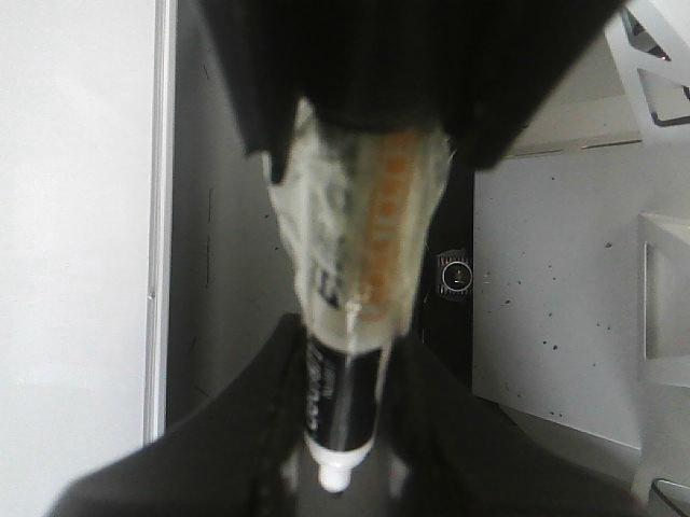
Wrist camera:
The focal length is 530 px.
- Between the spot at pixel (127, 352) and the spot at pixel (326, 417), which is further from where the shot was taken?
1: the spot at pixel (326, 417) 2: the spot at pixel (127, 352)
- 2
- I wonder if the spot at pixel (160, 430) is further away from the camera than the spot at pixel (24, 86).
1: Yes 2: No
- 1
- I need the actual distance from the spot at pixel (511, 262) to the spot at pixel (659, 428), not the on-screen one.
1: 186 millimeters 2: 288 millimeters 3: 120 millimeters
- 2
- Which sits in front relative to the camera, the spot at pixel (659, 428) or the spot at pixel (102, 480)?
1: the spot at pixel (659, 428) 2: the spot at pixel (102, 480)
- 2
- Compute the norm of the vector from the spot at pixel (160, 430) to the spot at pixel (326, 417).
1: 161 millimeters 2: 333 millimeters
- 2
